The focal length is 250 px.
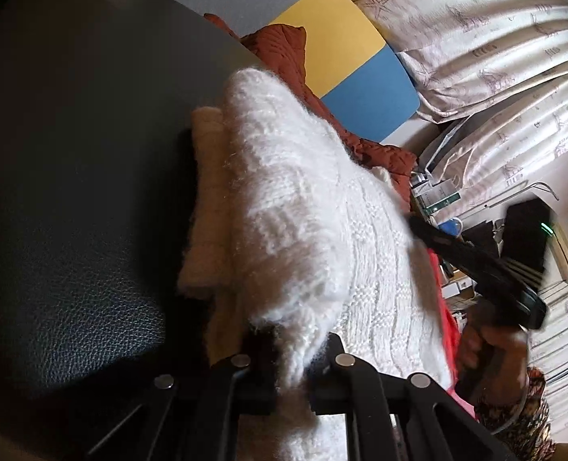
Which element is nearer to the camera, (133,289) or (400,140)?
(133,289)

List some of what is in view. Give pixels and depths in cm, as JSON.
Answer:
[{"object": "small green-and-white boxes", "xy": [434, 198], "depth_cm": 136.5}]

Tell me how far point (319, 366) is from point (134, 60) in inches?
10.57

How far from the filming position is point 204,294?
0.108 metres

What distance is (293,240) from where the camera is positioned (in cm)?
9.3

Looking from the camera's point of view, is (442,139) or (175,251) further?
(442,139)

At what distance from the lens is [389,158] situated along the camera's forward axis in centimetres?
59.8

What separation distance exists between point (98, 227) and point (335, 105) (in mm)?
1052

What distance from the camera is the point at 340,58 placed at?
80.2cm

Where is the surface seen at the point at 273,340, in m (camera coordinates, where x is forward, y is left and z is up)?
(0.084, 0.004, -0.040)

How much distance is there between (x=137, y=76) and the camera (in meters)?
0.153

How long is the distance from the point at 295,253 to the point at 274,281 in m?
0.013

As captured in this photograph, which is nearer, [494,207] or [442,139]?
[442,139]

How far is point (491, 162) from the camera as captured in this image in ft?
3.801

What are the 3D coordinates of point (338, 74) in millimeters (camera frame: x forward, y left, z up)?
(852, -219, 642)

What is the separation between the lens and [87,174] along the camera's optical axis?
100mm

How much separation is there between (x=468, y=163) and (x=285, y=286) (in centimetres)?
165.8

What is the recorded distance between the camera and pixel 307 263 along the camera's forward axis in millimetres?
87
